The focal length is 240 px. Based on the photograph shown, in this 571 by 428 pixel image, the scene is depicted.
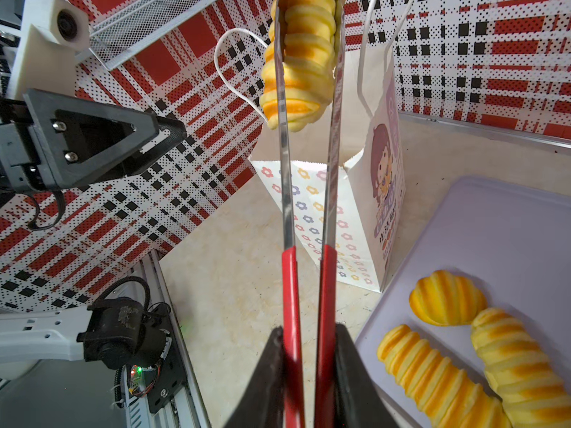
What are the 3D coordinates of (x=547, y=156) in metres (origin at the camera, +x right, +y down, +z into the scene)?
(0.466, -0.096, 0.378)

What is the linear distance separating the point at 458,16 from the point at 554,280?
454mm

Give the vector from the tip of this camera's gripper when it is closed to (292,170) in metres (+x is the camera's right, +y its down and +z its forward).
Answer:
(0.000, -0.089, 0.143)

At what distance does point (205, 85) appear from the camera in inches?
25.81

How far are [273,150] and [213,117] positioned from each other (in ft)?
1.57

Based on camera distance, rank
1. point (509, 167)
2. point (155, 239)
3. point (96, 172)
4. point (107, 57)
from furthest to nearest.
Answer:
1. point (155, 239)
2. point (107, 57)
3. point (509, 167)
4. point (96, 172)

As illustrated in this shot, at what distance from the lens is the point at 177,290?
60.6 cm

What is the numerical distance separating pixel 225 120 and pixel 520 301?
74.0 cm

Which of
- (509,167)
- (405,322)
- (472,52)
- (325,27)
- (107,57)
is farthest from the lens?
(107,57)

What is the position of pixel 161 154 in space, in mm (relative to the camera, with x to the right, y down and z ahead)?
(-126, -58, 260)

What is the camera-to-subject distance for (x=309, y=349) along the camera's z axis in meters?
0.39

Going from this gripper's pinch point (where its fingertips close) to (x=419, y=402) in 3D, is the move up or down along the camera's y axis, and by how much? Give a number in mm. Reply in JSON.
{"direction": "down", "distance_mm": 153}

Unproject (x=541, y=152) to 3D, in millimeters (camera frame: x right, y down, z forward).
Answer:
(464, -104, 386)

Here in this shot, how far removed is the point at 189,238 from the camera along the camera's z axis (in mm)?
711

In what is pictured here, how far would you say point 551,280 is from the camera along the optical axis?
283mm

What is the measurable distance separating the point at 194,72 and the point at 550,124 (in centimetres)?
79.3

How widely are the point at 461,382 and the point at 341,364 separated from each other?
0.942ft

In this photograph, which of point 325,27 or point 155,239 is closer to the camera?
point 325,27

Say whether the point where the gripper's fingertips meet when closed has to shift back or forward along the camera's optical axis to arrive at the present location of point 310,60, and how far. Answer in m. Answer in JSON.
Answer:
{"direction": "forward", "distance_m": 0.039}

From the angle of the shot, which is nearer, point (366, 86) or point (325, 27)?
point (325, 27)

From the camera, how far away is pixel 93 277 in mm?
704

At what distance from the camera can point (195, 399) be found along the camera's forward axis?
426 millimetres

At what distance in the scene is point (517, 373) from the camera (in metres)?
0.23

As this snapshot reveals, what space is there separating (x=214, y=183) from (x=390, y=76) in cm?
61.9

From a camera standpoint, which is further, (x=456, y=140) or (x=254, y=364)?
(x=456, y=140)

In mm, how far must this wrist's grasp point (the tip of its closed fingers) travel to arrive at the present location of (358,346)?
305

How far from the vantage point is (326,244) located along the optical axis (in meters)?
0.09
